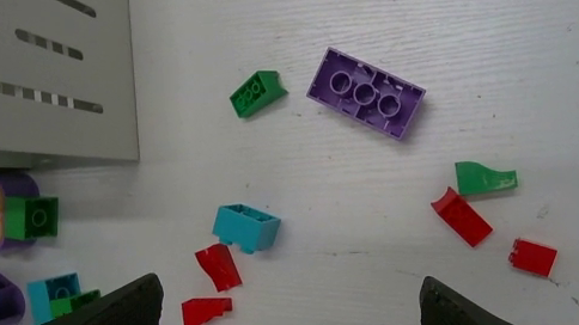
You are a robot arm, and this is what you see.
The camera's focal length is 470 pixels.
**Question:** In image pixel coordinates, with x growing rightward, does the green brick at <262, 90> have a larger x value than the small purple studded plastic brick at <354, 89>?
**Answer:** no

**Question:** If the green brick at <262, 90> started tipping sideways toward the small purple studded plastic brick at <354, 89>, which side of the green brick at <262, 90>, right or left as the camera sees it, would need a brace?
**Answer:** right

